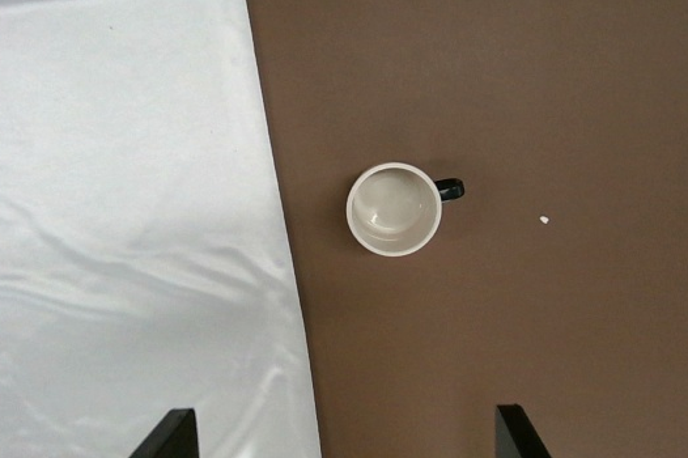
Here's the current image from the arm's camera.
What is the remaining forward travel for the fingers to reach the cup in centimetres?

42.7 centimetres

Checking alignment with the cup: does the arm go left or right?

Right

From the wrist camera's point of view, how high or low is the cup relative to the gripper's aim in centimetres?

3.9 centimetres up

